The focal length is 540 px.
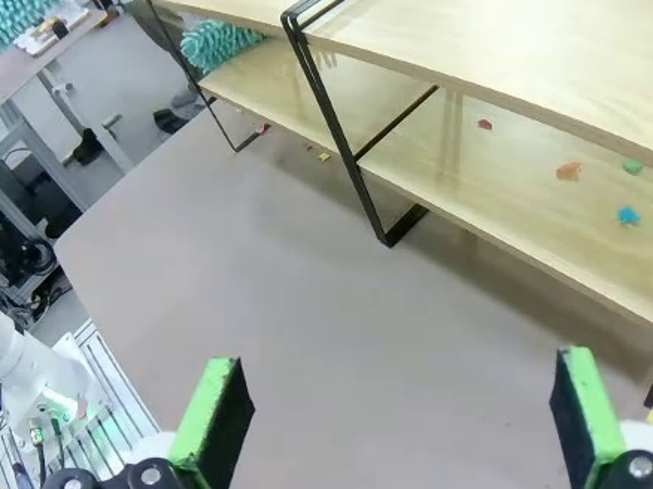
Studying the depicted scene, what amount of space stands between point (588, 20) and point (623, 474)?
1.271ft

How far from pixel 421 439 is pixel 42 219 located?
2.200 m

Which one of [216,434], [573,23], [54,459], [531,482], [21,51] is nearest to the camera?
[216,434]

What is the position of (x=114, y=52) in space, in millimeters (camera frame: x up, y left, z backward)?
(1560, 1790, -4050)

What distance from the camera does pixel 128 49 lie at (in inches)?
156.51

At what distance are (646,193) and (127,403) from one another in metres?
0.873

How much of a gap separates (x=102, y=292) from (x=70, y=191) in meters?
1.563

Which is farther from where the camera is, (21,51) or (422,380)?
(21,51)

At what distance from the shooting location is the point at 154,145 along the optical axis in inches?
112.15

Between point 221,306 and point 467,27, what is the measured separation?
0.528 metres

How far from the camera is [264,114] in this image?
751 millimetres

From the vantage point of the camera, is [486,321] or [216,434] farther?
[486,321]

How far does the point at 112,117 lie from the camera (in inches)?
128.94

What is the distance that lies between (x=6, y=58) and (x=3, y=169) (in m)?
0.558

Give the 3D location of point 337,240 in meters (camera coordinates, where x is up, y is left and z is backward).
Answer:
(0.005, -0.016, -0.774)

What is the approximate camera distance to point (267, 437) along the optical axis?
0.620 m

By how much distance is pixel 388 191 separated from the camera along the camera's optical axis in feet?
2.619

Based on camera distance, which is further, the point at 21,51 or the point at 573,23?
the point at 21,51

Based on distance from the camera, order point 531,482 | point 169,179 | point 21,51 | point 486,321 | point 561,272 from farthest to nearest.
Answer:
point 21,51 → point 169,179 → point 486,321 → point 531,482 → point 561,272

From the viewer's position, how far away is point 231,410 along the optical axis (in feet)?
0.424

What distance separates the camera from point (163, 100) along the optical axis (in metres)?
3.145

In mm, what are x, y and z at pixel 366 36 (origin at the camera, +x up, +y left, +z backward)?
(179, -32, -441)

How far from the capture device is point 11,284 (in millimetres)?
2167
